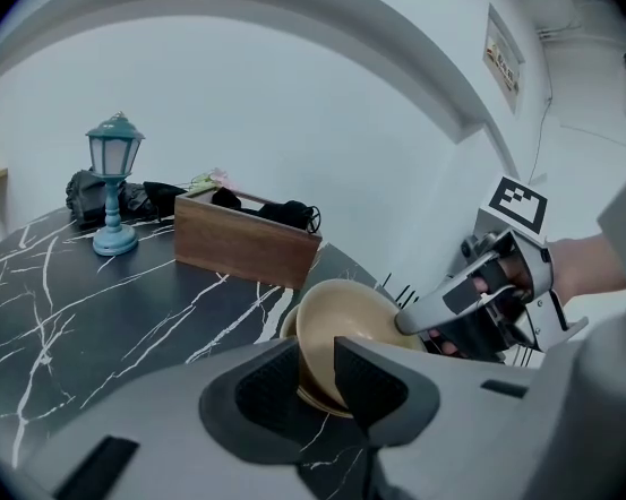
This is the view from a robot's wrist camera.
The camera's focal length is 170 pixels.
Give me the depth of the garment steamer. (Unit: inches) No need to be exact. There isn't a garment steamer in this view.
